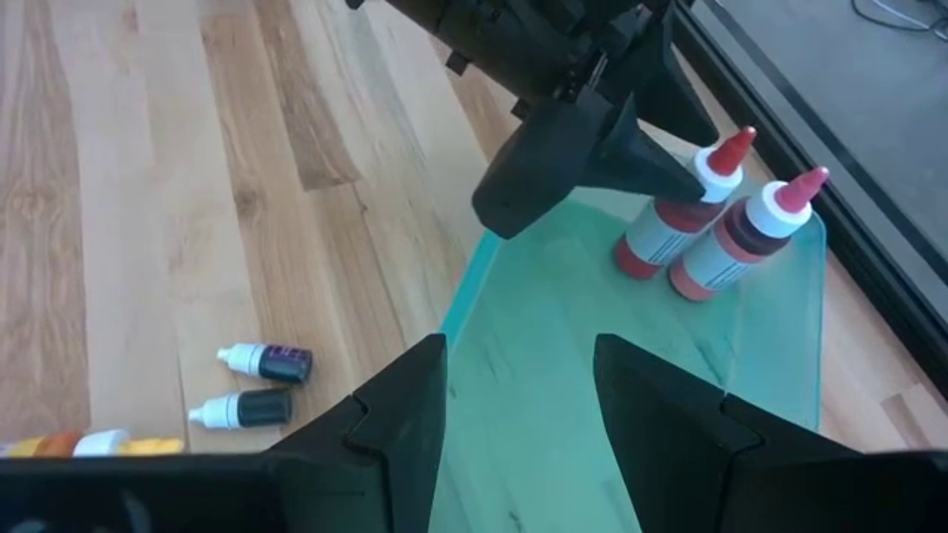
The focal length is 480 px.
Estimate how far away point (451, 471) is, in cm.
25.6
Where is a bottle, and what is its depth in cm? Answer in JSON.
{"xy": [756, 228], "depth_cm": 25.1}
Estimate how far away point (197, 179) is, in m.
0.316
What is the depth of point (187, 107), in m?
0.341
